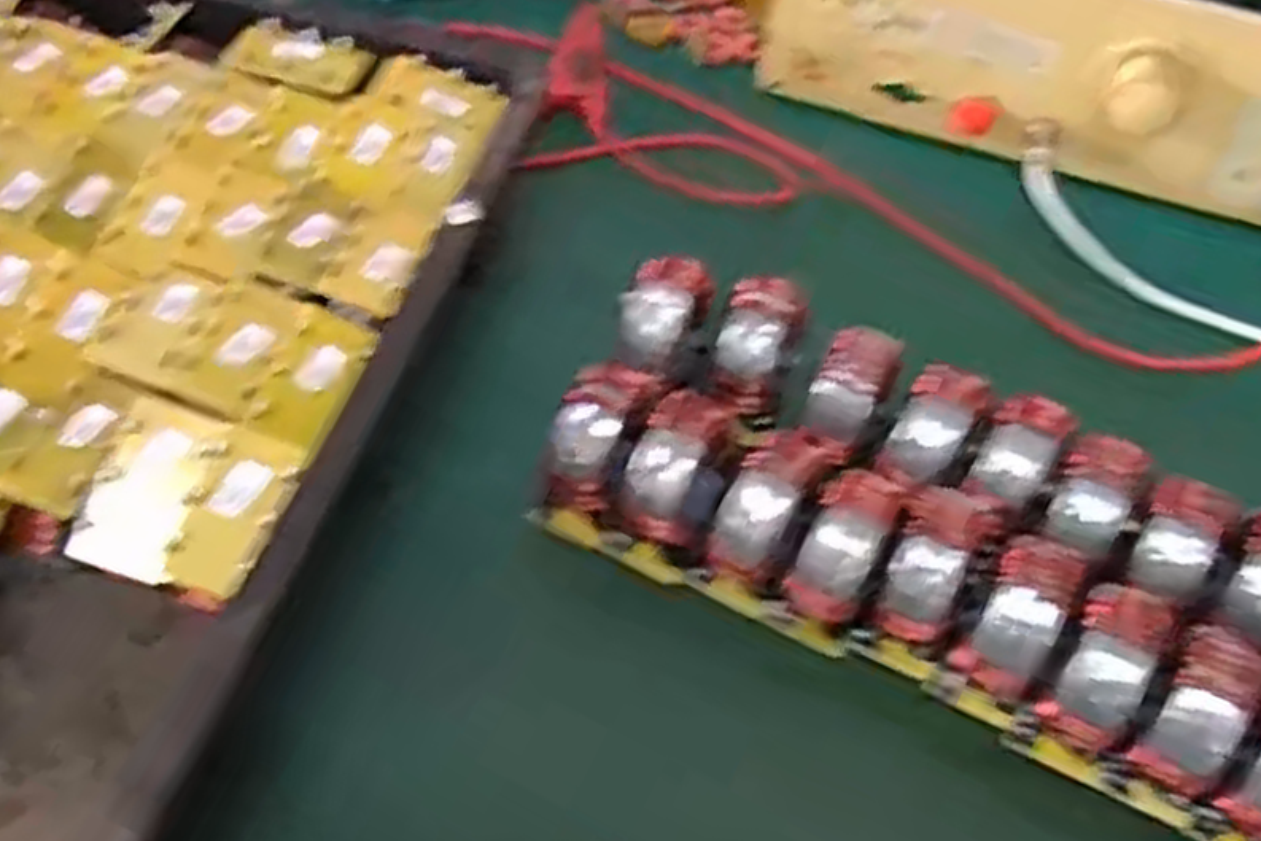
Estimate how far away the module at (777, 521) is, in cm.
44.5
